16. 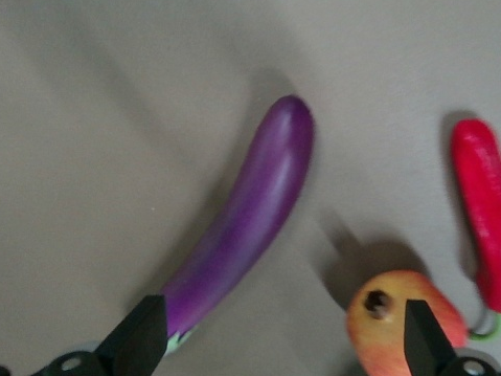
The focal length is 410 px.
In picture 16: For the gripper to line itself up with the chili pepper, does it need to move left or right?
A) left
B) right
B) right
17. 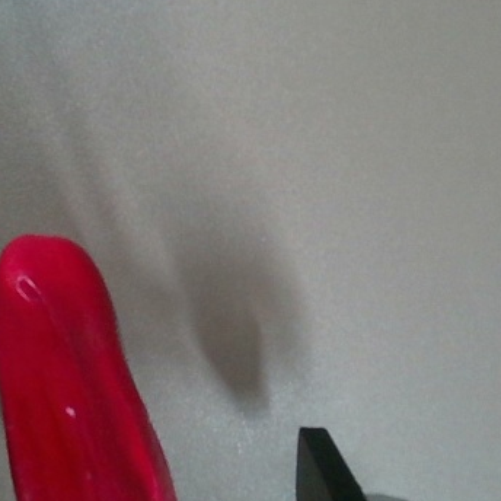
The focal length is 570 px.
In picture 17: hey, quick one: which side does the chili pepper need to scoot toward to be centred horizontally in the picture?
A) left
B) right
B) right
